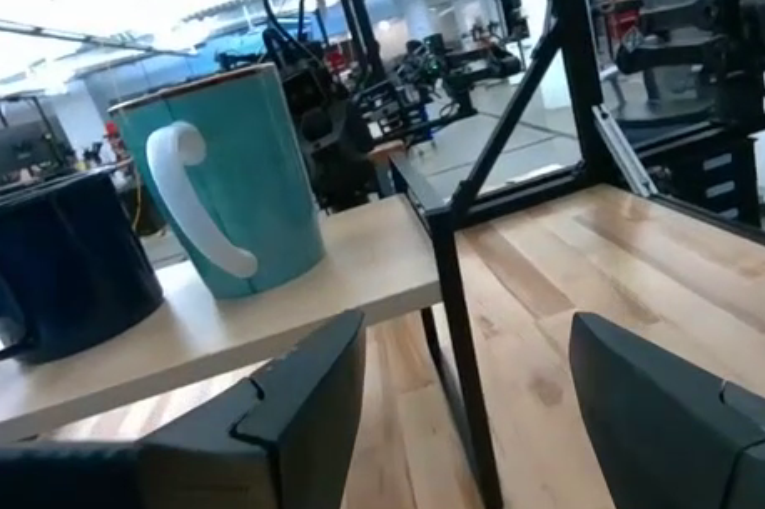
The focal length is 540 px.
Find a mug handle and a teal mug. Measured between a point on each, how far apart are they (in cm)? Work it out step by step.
Mug handle: pixel (174, 142), depth ≈ 25.6 cm
Teal mug: pixel (207, 131), depth ≈ 27.2 cm
Difference in the image plane ≈ 1.3 cm
Depth difference = 27.2 - 25.6 = 1.6 cm
Straight-line distance = √(difference in the image plane² + depth difference²) = √(1.3² + 1.6²) = 2.1 cm
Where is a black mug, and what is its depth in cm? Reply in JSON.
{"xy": [44, 247], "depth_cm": 28.1}
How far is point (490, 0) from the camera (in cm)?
421.5
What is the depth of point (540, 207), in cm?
76.8
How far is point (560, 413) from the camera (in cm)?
36.3
